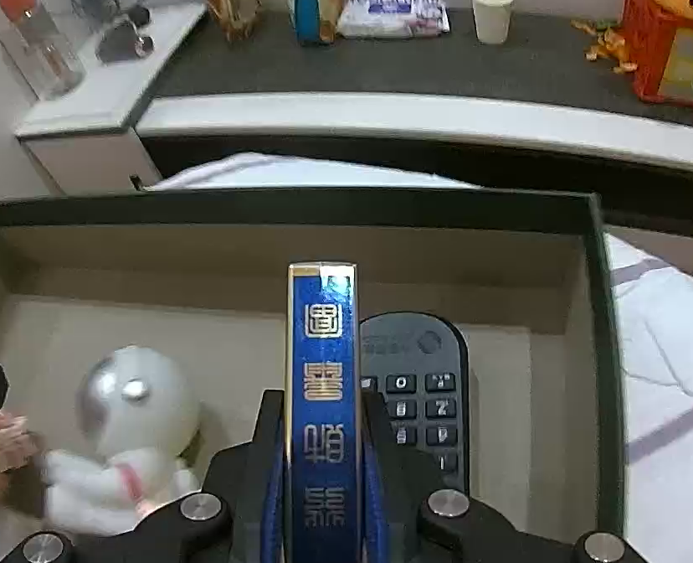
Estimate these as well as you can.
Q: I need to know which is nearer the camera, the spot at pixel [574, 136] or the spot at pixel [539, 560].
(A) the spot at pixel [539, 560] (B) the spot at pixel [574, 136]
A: A
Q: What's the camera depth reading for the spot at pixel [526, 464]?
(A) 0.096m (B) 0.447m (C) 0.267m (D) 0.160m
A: D
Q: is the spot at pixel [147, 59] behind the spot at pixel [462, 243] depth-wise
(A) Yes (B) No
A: A
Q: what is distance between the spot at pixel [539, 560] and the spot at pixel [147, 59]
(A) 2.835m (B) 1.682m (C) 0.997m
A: C
